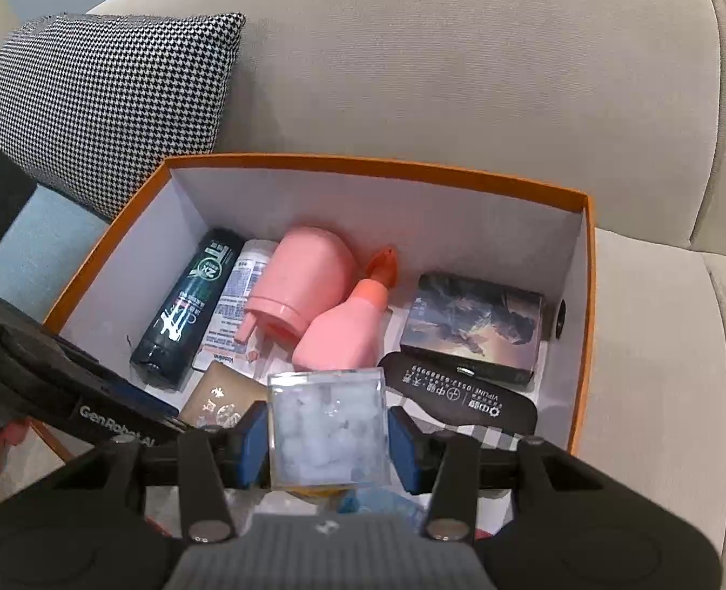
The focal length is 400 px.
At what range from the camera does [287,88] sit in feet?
1.089

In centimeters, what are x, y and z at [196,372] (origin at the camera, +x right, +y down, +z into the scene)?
(-12.5, 5.8, 28.1)

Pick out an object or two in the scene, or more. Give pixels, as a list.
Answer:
- clear cube (327, 427)

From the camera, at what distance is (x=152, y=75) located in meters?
0.299

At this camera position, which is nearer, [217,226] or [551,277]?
[551,277]

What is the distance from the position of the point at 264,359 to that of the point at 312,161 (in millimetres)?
140

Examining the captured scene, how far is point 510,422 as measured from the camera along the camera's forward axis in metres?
0.204

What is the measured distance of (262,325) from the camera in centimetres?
26.3

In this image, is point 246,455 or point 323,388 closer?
point 246,455

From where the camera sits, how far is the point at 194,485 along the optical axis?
2.51 inches

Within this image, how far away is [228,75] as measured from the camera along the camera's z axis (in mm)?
331

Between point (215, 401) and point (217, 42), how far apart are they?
314mm

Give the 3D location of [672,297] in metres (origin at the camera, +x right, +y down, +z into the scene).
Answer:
(0.260, -0.002, 0.263)

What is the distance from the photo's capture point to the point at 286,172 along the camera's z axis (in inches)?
9.38

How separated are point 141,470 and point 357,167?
18.6cm

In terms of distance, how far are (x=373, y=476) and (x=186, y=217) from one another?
0.862 ft

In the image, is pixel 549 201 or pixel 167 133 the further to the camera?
pixel 167 133

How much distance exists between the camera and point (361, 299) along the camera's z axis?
0.839ft
